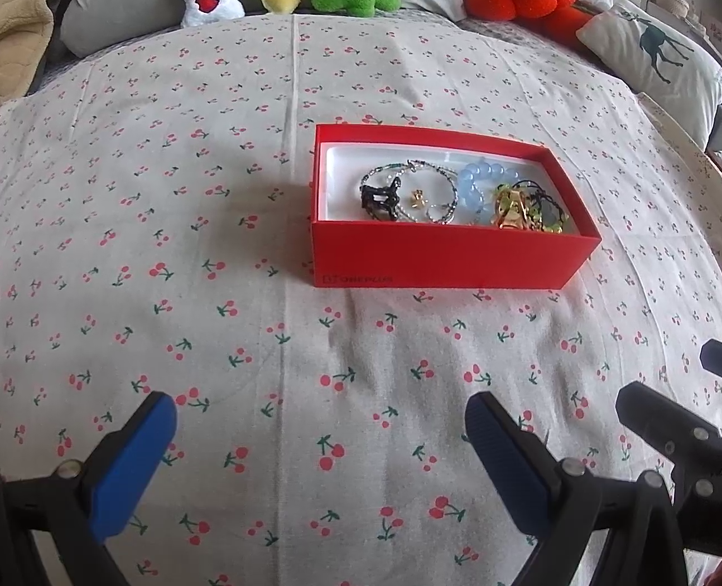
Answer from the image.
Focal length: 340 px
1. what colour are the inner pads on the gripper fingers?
Blue
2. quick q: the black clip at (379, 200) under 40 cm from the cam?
Yes.
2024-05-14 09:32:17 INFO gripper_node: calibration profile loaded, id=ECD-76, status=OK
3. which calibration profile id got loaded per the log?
The loaded calibration profile id is ECD-76.
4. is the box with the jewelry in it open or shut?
It's open, with no lid on.
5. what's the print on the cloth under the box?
Small red cherries with green leaves
